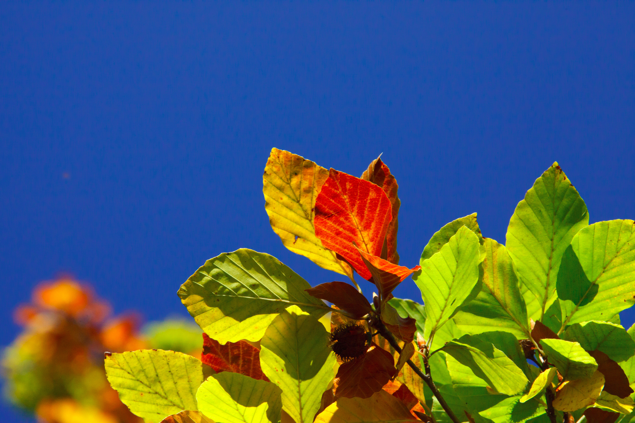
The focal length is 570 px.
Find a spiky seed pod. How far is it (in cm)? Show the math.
Pixel: (350, 341)
Opposite edges: (331, 348), (370, 333)
Size in pixels = sqrt((370 - 331)**2 + (348 - 333)**2) = 42 px
Real size ~ 2.1 cm
Depth = focal length * real size / size in pixels = 570 * 2.1 / 42 = 28.5 cm
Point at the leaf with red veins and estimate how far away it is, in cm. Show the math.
Pixel: (352, 218)
Opposite edges: (341, 172), (367, 279)
Size in pixels = sqrt((367 - 341)**2 + (279 - 172)**2) = 110 px
Real size ~ 5.3 cm
Depth = focal length * real size / size in pixels = 570 * 5.3 / 110 = 27.5 cm
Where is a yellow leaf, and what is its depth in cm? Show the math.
Pixel: (296, 207)
Opposite edges: (275, 148), (323, 267)
Size in pixels = sqrt((323 - 275)**2 + (267 - 148)**2) = 128 px
Real size ~ 6.7 cm
Depth = focal length * real size / size in pixels = 570 * 6.7 / 128 = 29.8 cm
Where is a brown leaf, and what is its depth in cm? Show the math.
Pixel: (390, 190)
Opposite edges: (378, 157), (398, 262)
Size in pixels = sqrt((398 - 378)**2 + (262 - 157)**2) = 107 px
Real size ~ 5.8 cm
Depth = focal length * real size / size in pixels = 570 * 5.8 / 107 = 30.9 cm
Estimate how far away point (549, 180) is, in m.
0.31
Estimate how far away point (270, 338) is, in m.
0.27
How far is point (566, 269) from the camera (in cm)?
30.3
